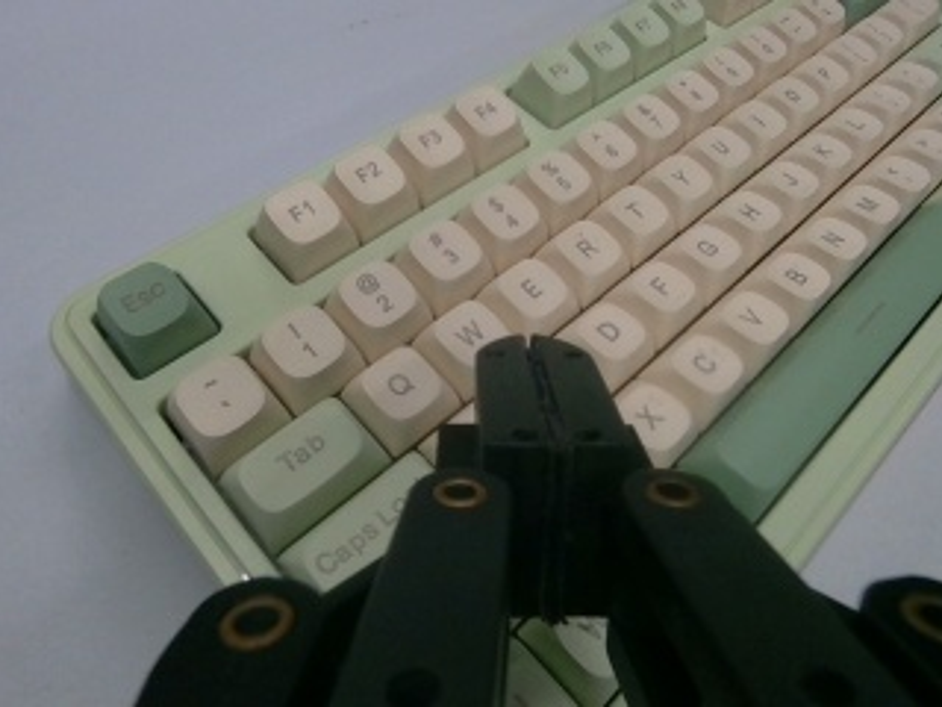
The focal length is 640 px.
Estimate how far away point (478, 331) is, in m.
0.133
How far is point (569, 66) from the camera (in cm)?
17.5
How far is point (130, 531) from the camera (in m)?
0.137
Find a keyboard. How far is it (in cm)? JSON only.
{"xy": [746, 195], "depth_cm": 16.2}
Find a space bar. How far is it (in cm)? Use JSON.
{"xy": [752, 452], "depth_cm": 12.5}
